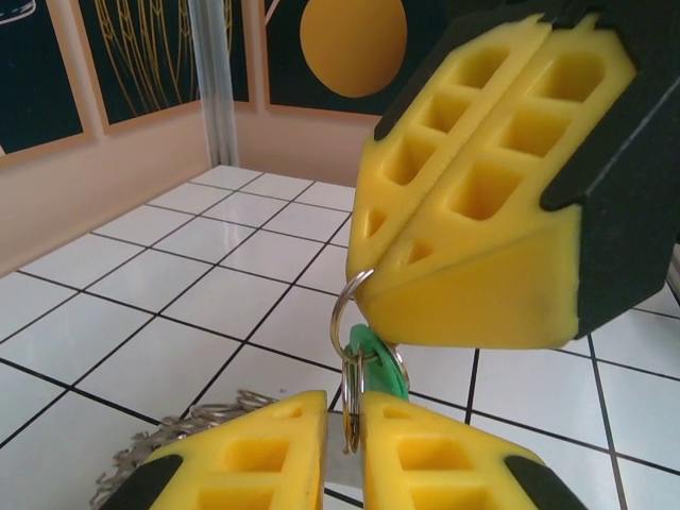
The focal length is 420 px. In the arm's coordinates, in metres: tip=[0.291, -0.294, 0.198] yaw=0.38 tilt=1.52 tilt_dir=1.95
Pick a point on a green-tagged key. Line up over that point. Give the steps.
Green-tagged key: pixel (383, 367)
Going straight down, the gripper lands at: (344, 410)
Gap right in the image ≈ 0.008 m
Gap up in the image ≈ 0.004 m
Image right, in the arm's axes = (cos(yaw), sin(yaw)) = (cos(0.38), sin(0.38)) = (0.929, 0.371)
Image up, in the arm's axes = (-sin(yaw), cos(yaw)) = (-0.371, 0.929)
Move = gap right × image right + gap up × image up = 0.008 × (0.929, 0.371) + 0.004 × (-0.371, 0.929) = (0.006, 0.007) m
Target = tip + move = (0.291, -0.294) + (0.006, 0.007) = (0.297, -0.287) m
Distance to move = √(0.006² + 0.007²) = 0.009 m
Lined up before moving (within 0.02 m)? 0.009 < 0.02, so yes
